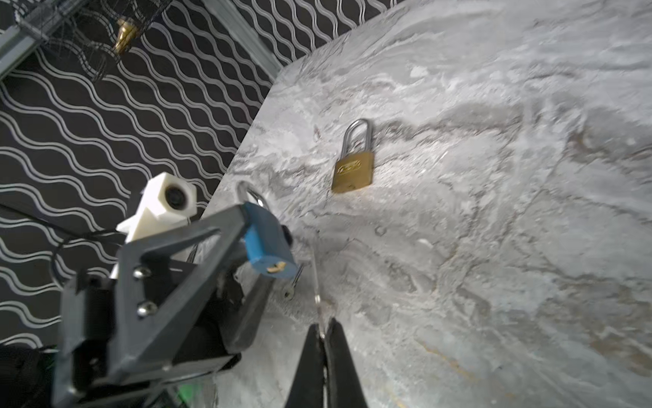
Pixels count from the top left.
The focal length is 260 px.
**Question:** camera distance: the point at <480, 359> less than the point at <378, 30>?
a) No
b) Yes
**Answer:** b) Yes

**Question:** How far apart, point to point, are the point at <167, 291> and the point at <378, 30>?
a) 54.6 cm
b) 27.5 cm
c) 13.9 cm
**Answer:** a) 54.6 cm

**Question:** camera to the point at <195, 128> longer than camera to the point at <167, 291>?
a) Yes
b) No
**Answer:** a) Yes

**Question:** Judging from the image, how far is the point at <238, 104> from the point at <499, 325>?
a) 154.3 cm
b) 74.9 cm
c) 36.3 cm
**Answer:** b) 74.9 cm

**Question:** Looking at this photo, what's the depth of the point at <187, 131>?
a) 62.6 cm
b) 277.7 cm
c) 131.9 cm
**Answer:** a) 62.6 cm

